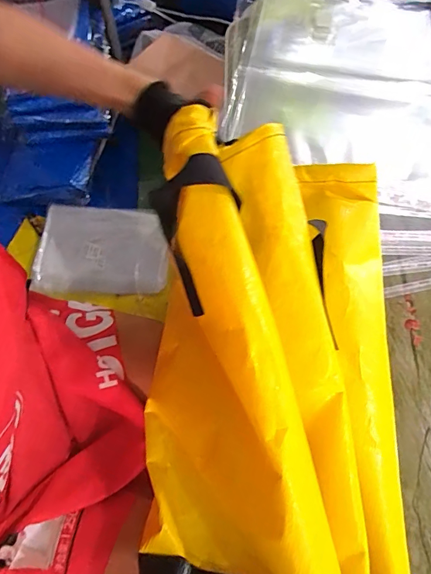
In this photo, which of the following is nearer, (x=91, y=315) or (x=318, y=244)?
(x=318, y=244)

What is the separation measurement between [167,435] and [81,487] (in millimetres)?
117

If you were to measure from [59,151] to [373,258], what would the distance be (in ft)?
3.276

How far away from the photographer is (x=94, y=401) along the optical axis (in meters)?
0.456

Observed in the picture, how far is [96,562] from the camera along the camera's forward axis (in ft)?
1.292

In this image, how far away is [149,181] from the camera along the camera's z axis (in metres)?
1.156

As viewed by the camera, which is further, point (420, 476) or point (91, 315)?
point (91, 315)

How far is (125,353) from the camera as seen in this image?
471mm

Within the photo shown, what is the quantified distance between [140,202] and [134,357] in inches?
30.25

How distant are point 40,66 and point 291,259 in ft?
1.124

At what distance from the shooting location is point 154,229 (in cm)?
105.2

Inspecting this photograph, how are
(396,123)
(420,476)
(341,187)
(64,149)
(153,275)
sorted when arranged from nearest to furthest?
(420,476) → (341,187) → (396,123) → (153,275) → (64,149)

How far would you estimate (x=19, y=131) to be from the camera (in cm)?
109.0

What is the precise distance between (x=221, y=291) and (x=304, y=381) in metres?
0.099

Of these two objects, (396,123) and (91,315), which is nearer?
(91,315)

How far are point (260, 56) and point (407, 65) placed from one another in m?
0.238

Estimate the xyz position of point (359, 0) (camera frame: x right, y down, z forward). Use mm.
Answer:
(267, -530, 740)

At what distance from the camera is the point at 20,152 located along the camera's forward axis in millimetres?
1116

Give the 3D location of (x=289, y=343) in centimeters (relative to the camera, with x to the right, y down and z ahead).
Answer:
(5.9, 4.5, 31.9)

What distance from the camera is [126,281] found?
1.008 meters

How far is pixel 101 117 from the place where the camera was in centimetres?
108.9

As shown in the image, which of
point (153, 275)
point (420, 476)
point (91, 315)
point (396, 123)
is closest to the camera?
point (420, 476)

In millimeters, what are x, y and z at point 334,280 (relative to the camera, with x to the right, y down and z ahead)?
(122, -6, 408)
